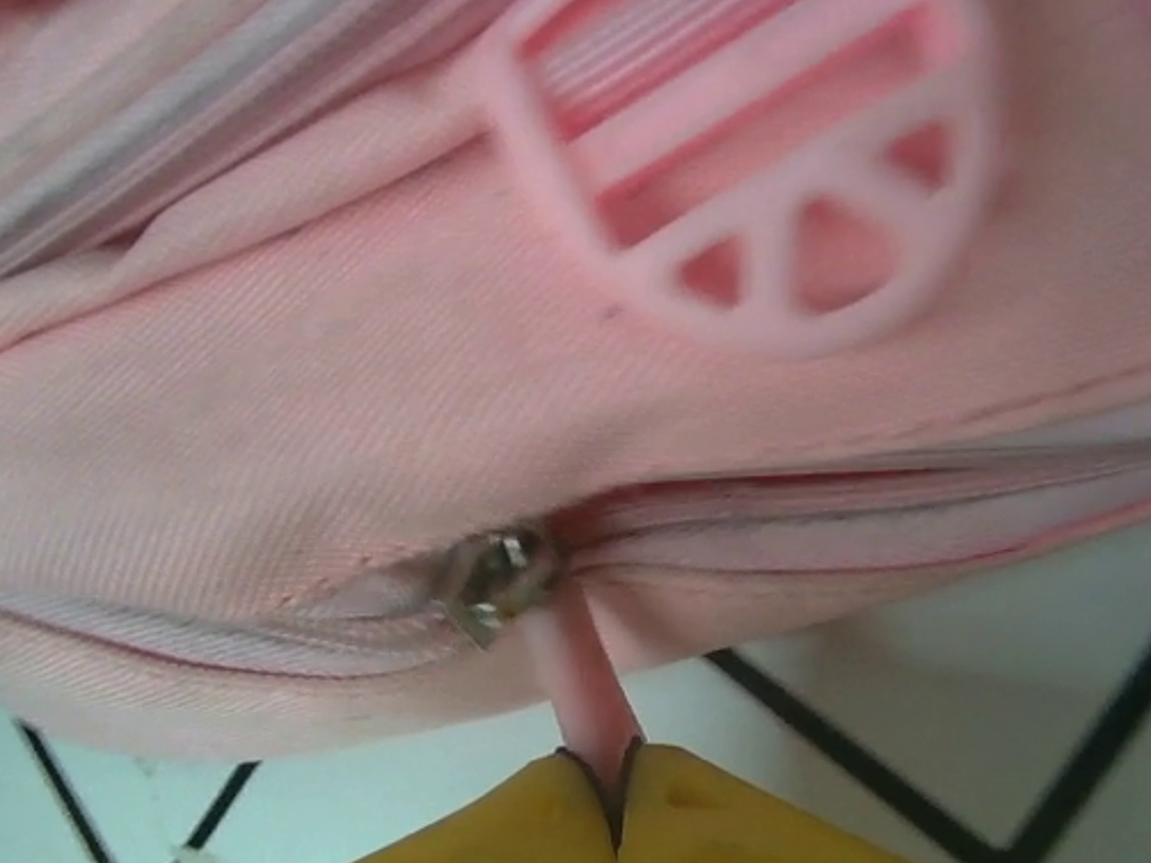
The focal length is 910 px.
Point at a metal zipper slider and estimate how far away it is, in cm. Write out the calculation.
Pixel: (502, 571)
Edge pixels: (446, 616), (552, 536)
Size in the image = √((552 - 446)² + (616 - 536)²) = 133 px
Actual size ≈ 1.6 cm
Depth = focal length · actual size / size in the image = 910 · 1.6 / 133 = 10.9 cm
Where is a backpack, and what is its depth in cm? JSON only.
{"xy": [355, 282], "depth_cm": 8.5}
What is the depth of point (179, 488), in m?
0.088
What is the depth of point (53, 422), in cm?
9.1
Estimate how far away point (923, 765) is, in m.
0.107
